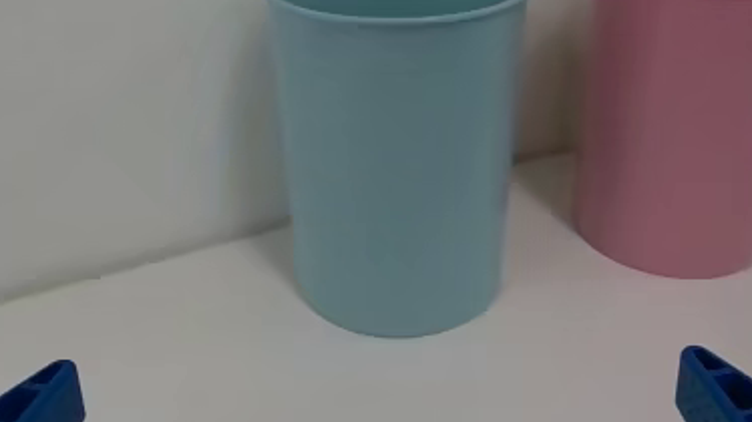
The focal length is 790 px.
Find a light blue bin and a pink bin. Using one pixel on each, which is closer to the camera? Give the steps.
Light blue bin: at (399, 99), depth ≈ 44.0 cm
Pink bin: at (700, 77), depth ≈ 50.8 cm
Comparison: 44.0 < 50.8
Closer to the camera: light blue bin
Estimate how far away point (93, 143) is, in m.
0.550
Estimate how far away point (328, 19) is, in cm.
42.3
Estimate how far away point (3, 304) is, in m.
0.568
